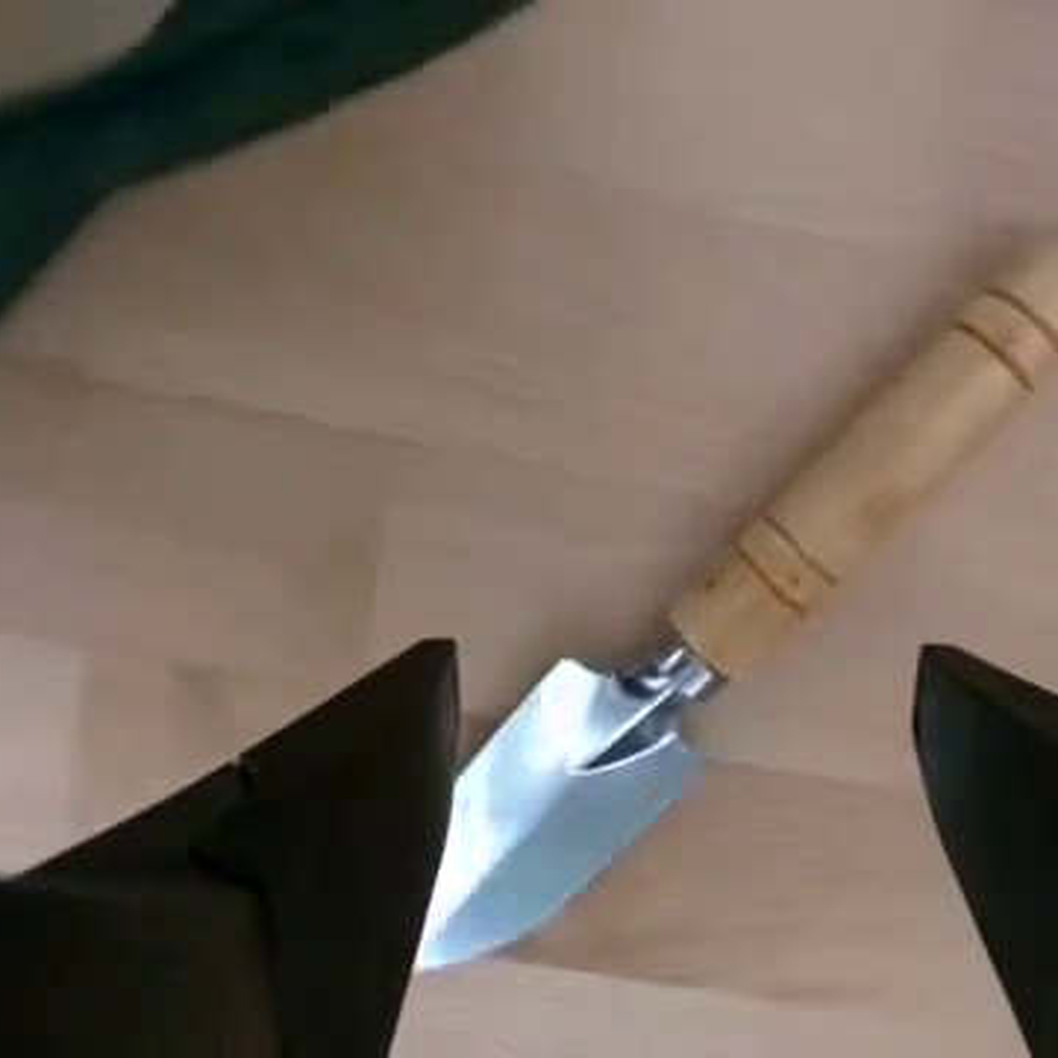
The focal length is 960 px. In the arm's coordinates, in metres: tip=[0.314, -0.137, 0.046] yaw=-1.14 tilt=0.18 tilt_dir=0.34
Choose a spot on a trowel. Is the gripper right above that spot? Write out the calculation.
Trowel: pixel (774, 601)
Where the gripper would land: (662, 568)
Offset right in the picture: about 0.018 m
Offset up in the picture: about -0.004 m
Picture right, in the arm's axes = (cos(yaw), sin(yaw)) = (cos(-1.14), sin(-1.14)) = (0.418, -0.909)
Picture up, in the arm's axes = (-sin(yaw), cos(yaw)) = (0.909, 0.418)
Move = offset right * picture right + offset up * picture up = 0.018 * (0.418, -0.909) + (-0.004) * (0.909, 0.418) = (0.004, -0.018) m
New position = tip + move = (0.314, -0.137) + (0.004, -0.018) = (0.318, -0.155) m
Distance to move = sqrt(0.004^2 + (-0.018)^2) = 0.018 m
Lined up (within 0.02 m)? 0.018 < 0.02, so yes
